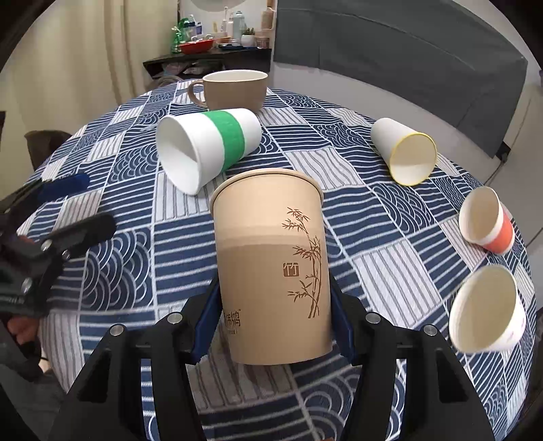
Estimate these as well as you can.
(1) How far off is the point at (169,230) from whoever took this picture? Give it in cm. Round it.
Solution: It's roughly 16 centimetres from the lens.
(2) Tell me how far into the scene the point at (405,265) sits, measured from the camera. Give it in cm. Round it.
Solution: It's roughly 15 centimetres from the lens.
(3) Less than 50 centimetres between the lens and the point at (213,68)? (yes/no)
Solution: no
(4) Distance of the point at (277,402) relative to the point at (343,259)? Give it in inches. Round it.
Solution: I get 5 inches.
